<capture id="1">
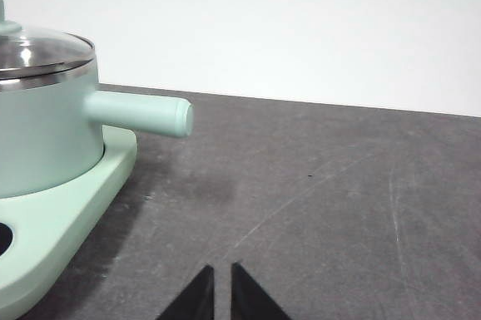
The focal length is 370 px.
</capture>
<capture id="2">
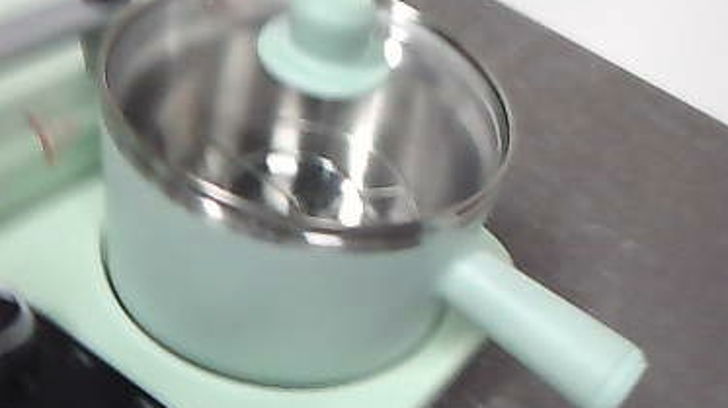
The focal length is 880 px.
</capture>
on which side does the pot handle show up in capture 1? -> left
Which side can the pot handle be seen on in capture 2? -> right
